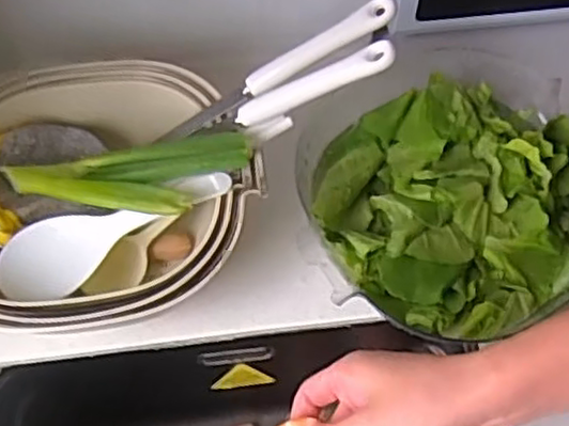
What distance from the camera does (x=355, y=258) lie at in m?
0.540

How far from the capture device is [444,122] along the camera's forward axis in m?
0.586

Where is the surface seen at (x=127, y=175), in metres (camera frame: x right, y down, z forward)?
(-0.114, -0.028, 0.532)

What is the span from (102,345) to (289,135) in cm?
21.4

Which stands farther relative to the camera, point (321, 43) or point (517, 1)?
point (517, 1)

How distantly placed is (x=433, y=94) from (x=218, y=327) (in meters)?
0.262

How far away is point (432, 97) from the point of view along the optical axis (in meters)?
0.601

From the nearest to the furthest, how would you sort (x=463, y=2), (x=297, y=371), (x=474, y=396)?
(x=474, y=396) → (x=463, y=2) → (x=297, y=371)

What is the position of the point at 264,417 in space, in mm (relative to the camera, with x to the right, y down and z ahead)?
(-19, 204, 736)

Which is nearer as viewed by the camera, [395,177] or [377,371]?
[377,371]

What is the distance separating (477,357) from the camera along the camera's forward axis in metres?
0.418

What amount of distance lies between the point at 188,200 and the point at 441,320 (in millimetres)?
195

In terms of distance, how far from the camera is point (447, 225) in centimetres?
54.3

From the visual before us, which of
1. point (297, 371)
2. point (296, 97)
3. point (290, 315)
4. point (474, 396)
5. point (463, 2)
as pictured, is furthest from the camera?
point (297, 371)

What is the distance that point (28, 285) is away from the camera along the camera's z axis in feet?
1.735

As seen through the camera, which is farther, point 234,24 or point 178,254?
point 234,24

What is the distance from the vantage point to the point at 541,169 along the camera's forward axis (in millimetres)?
552

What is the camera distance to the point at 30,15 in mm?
629

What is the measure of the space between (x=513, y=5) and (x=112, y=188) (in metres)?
0.409

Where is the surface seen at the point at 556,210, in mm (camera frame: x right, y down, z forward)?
(215, -2, 559)

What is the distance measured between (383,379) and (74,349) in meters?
0.254

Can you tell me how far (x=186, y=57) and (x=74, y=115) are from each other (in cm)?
13.2

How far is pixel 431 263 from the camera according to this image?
511mm
